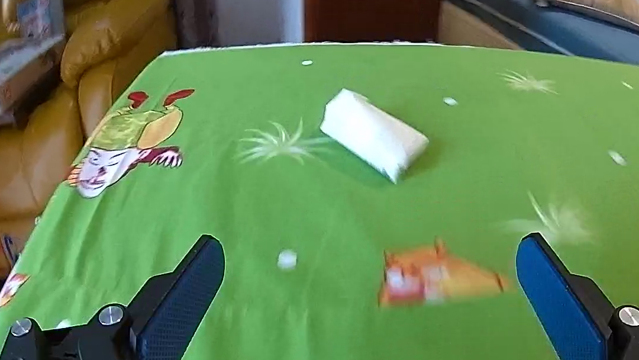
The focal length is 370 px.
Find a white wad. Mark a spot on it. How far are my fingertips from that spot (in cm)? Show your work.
Where the fingertips would meet: at (369, 234), depth: about 13.1 cm
White wad: at (374, 134), depth: about 24.5 cm
Ahead = object depth - fingertip depth = 24.5 - 13.1 = 11.4 cm
Right of the fingertips: about 0.3 cm
Down from the fingertips: about -3.8 cm
Distance = sqrt(ahead^2 + right^2 + down^2) = sqrt(11.4^2 + 0.3^2 + (-3.8)^2) = 12.0 cm
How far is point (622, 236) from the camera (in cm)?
20.1
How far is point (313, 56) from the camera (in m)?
0.391
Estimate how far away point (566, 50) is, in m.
1.081
